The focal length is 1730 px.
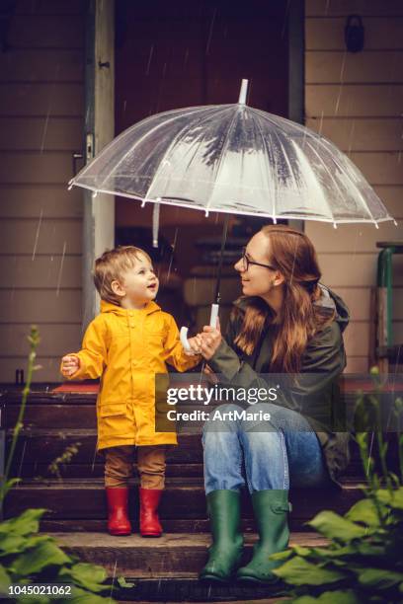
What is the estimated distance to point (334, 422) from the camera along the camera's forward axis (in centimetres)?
656

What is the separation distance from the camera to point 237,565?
19.7 ft

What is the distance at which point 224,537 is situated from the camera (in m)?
5.98

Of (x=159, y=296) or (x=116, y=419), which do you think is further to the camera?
(x=159, y=296)

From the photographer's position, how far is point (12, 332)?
1064 centimetres

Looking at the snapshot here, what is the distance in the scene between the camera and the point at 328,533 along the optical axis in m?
4.53

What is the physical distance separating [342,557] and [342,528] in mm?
84

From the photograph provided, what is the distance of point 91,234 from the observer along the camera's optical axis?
9.13 meters

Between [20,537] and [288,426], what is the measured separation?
190cm

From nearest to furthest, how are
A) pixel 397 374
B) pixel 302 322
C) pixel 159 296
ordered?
pixel 302 322
pixel 397 374
pixel 159 296

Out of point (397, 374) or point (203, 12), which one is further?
point (203, 12)

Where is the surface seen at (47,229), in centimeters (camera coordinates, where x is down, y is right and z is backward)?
(-45, -95, -1068)

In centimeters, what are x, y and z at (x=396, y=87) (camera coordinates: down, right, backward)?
(-130, 118, -1047)

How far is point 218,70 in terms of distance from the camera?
17.0 meters

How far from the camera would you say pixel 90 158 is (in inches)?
355

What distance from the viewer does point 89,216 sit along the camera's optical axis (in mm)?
9127

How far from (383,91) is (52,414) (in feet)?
11.7

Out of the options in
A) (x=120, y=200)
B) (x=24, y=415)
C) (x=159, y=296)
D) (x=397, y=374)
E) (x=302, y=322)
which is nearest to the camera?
(x=302, y=322)

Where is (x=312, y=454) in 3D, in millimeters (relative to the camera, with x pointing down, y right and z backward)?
(562, 409, -6389)

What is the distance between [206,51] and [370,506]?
495 inches

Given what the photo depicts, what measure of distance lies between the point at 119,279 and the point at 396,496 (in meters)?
2.70

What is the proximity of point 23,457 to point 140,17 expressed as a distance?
28.4 ft

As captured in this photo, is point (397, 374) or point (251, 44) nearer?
point (397, 374)
